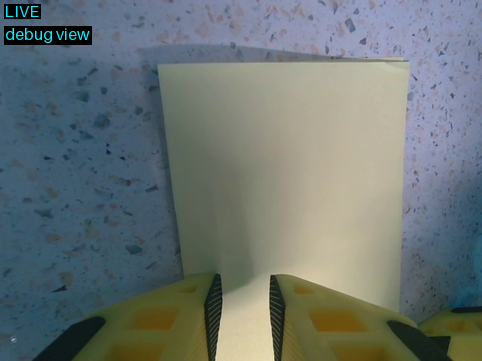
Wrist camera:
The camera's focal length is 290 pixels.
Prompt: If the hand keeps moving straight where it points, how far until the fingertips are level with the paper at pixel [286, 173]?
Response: 2.0 cm

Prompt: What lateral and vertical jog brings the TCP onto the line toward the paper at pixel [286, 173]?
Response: right by 1.3 cm and up by 3.1 cm

